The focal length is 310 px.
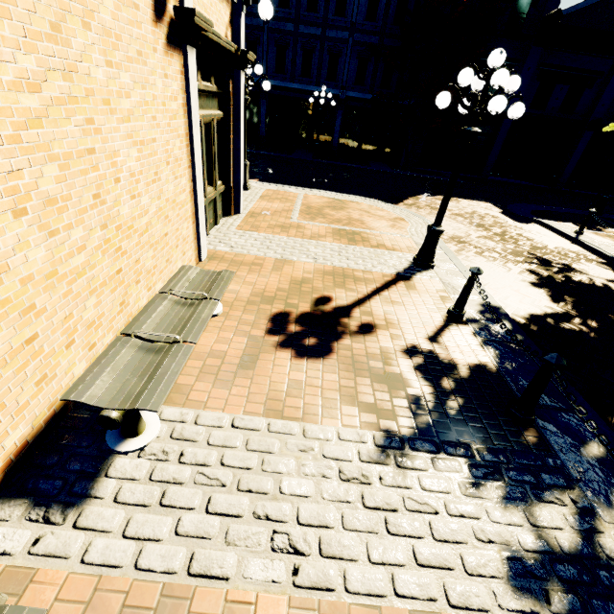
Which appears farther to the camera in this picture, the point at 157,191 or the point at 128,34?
the point at 157,191

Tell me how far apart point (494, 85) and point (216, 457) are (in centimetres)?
628

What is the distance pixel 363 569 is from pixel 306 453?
900 mm

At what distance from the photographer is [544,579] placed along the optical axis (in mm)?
2174

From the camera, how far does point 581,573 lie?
2234 millimetres

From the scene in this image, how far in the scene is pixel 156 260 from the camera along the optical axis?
407 cm

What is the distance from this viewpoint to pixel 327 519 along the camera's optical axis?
233 cm

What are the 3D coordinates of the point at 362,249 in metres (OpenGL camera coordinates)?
(1.27, 1.32, -7.08)

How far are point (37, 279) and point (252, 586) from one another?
2606 mm

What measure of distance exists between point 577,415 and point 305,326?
133 inches

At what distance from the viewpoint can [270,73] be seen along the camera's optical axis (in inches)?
753

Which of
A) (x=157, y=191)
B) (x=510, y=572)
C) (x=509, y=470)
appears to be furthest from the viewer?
(x=157, y=191)

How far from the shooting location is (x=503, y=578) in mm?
2148

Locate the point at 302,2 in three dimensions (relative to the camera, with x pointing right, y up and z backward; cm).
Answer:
(-24, 1724, -1738)

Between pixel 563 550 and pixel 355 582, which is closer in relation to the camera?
pixel 355 582

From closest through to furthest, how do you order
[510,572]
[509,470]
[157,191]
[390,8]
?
1. [510,572]
2. [509,470]
3. [157,191]
4. [390,8]

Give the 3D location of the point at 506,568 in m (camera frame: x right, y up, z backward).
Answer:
(1.43, -1.88, -2.20)

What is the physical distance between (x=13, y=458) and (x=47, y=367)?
0.67 meters

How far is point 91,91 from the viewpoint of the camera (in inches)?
101

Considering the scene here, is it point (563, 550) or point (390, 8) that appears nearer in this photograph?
point (563, 550)

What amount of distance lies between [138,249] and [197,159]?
204 centimetres

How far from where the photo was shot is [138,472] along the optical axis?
2.44 m

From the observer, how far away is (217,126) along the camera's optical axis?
6719 mm
